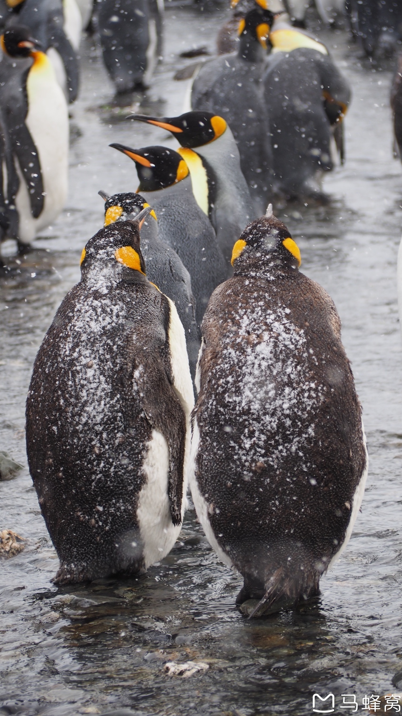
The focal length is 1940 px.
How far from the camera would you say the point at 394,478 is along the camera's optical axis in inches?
266

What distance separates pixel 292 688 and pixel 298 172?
447 inches

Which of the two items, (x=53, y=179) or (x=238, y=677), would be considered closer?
(x=238, y=677)

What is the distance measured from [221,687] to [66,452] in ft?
4.26

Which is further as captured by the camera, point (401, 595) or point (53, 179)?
point (53, 179)

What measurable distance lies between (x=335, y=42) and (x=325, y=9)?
1912mm

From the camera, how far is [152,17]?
77.8 feet

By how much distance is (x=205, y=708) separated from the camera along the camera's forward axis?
404 centimetres

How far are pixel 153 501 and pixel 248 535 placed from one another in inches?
20.2

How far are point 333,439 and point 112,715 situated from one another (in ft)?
4.07

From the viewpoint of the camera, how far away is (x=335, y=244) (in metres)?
13.1

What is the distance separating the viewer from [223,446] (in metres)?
5.02

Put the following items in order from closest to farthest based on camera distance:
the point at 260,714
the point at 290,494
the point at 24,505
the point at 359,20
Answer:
1. the point at 260,714
2. the point at 290,494
3. the point at 24,505
4. the point at 359,20

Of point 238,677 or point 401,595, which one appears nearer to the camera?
point 238,677

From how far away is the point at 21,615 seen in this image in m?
5.10

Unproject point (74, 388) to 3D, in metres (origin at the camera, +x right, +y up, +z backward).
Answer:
(-0.35, -0.08, -5.34)

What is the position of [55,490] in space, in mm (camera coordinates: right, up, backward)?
(-410, -372, -5461)

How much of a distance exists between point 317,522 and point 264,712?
102cm

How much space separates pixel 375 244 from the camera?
12937 mm

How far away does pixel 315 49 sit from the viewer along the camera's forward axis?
1548cm

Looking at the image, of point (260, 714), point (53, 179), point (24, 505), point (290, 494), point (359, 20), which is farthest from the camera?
point (359, 20)

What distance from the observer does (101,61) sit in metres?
27.2

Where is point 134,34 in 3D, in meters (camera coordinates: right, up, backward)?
(-0.78, 3.78, -22.73)
